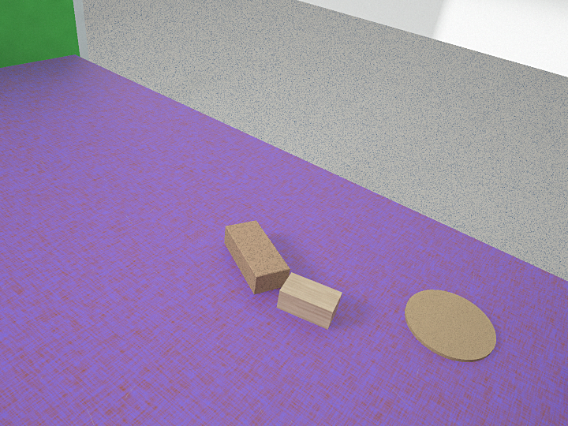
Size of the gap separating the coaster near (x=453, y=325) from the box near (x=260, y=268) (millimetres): 136 mm
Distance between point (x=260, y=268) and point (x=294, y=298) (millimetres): 52 mm
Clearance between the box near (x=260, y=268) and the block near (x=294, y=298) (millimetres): 5 mm
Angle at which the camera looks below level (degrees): 35 deg
